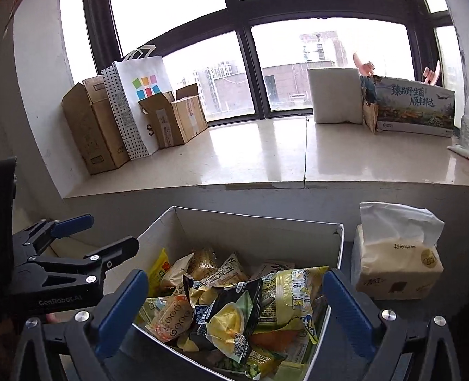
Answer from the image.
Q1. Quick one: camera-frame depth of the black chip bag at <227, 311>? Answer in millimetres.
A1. It's 189 mm away.

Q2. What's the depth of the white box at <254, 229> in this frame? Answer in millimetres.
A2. Estimated at 305 mm.

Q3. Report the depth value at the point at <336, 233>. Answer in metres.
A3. I'd say 0.244 m.

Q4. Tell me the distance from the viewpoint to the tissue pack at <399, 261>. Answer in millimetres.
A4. Estimated at 201 mm.

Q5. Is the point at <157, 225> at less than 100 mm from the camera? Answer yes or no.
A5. No

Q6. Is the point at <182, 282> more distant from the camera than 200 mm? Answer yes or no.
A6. Yes

